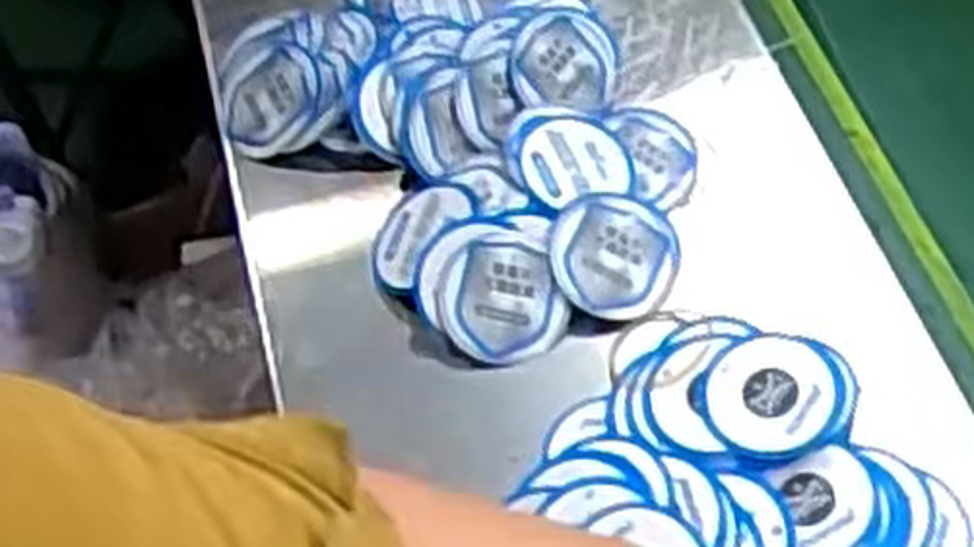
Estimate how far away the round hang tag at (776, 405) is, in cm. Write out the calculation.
Edge pixels: (695, 396), (857, 396)
Physical size ≈ 5.7 cm
Size in the image = 857 - 695 = 162 px
Focal length ≈ 1480 px
Distance from the camera = focal length * physical size / size in the image = 1480 * 5.7 / 162 = 52.1 cm
